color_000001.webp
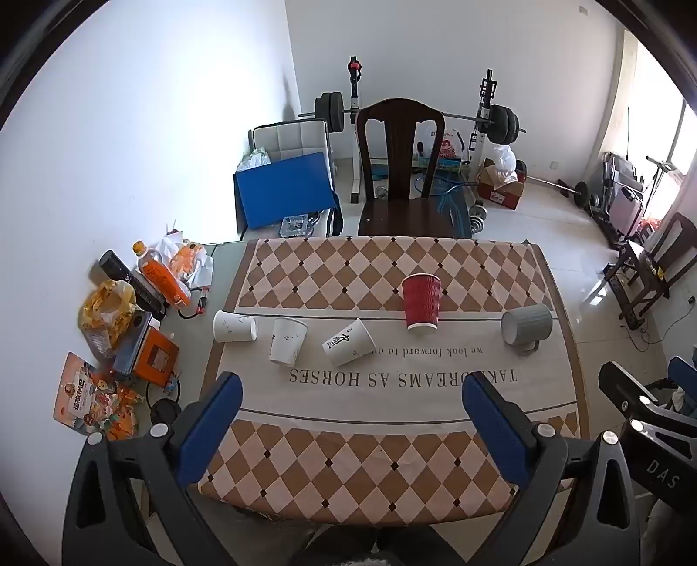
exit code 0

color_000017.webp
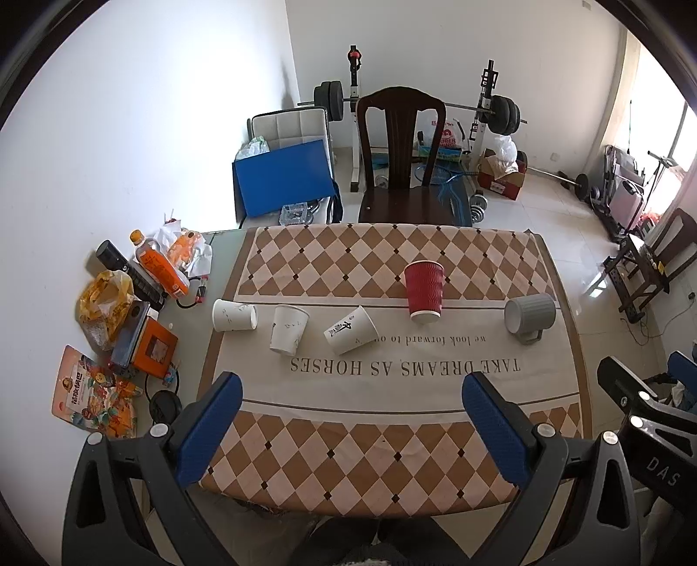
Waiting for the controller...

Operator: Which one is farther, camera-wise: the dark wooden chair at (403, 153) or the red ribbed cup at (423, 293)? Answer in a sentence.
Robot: My answer is the dark wooden chair.
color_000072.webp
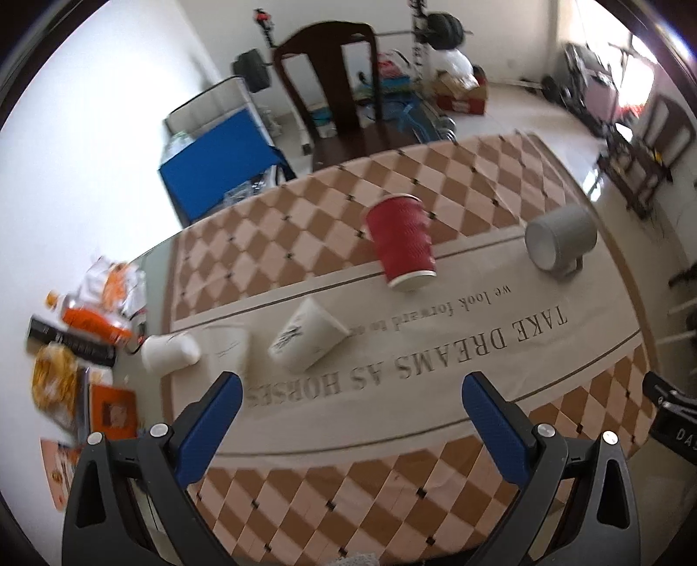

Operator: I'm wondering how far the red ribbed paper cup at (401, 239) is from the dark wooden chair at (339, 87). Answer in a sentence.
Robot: I get 96.2 cm.
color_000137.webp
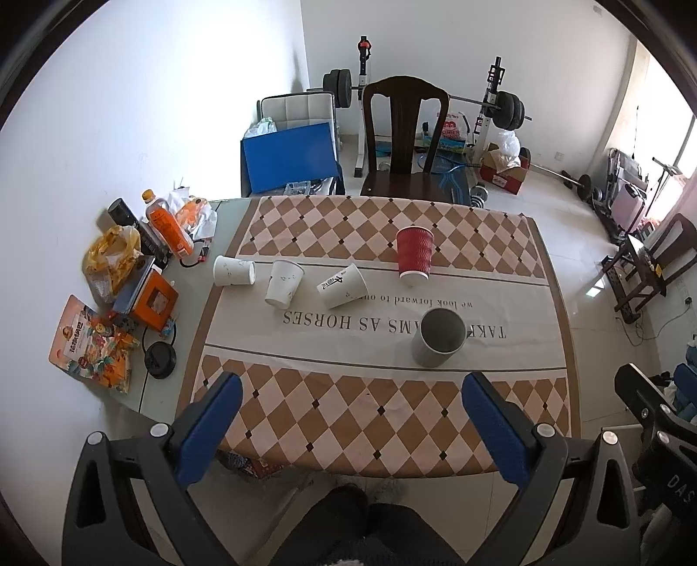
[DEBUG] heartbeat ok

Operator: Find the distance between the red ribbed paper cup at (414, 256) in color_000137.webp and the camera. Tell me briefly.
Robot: 55.3 cm from the camera.
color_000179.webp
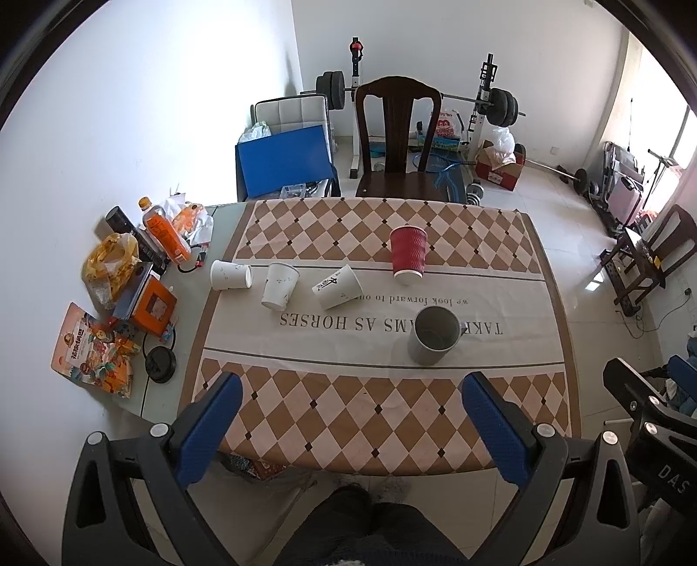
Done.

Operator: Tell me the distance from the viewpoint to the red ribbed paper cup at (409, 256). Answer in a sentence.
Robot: I'd say 55.8 cm.
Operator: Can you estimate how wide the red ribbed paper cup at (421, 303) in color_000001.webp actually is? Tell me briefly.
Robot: 7.6 cm
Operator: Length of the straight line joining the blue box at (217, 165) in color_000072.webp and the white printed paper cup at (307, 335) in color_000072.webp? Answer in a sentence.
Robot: They're about 96.5 cm apart.
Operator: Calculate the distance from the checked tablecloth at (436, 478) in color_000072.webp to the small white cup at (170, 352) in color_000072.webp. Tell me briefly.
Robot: Looks like 45.2 cm.
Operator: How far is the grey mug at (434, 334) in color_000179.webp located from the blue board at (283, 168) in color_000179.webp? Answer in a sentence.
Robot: It's about 111.5 cm.
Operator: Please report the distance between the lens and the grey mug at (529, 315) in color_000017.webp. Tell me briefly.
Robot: Somewhere near 47.1 cm.
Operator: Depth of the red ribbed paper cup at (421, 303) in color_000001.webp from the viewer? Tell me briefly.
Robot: About 53.3 cm.
